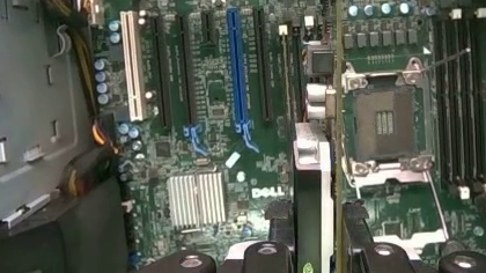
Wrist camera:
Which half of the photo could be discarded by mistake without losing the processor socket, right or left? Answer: left
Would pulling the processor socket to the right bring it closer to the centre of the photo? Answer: no
